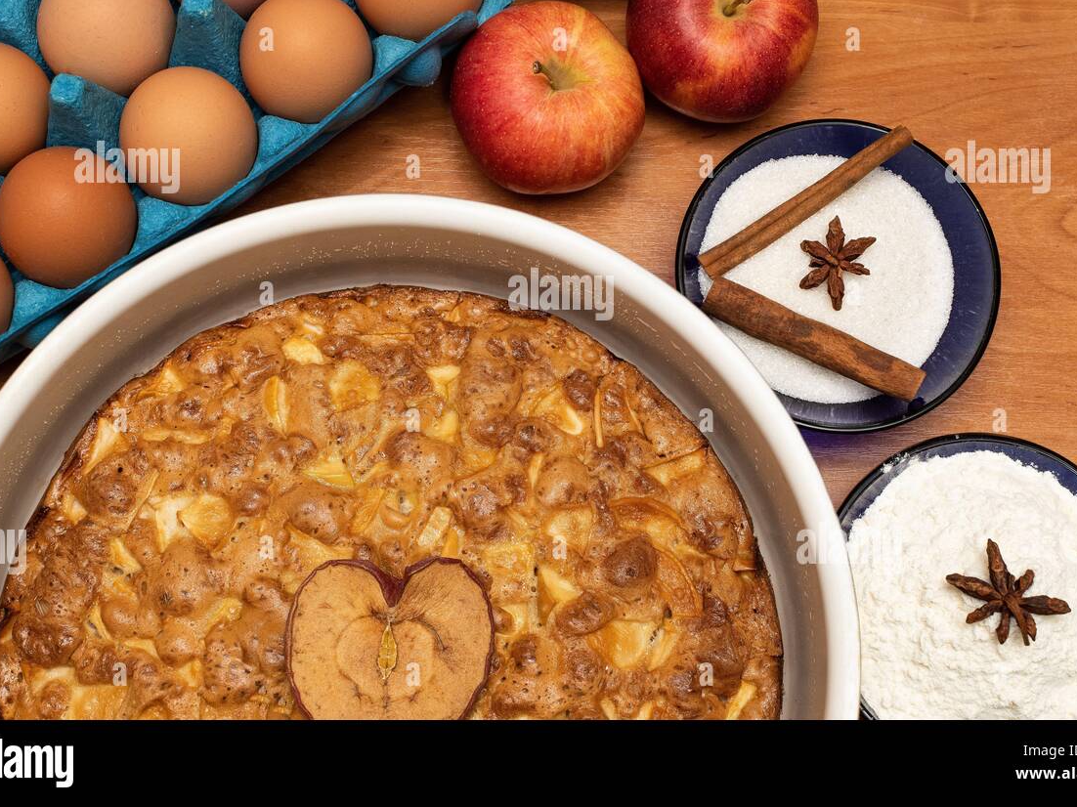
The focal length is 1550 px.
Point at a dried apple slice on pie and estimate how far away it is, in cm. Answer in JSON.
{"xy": [390, 642], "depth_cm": 44.6}
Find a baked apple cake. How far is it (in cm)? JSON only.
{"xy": [392, 534], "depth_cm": 47.0}
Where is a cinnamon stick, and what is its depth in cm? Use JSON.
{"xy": [811, 340], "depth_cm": 54.1}
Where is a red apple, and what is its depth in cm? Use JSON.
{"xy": [721, 23], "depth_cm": 55.1}
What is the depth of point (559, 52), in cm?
54.6
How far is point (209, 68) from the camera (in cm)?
53.4
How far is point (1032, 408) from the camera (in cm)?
57.3
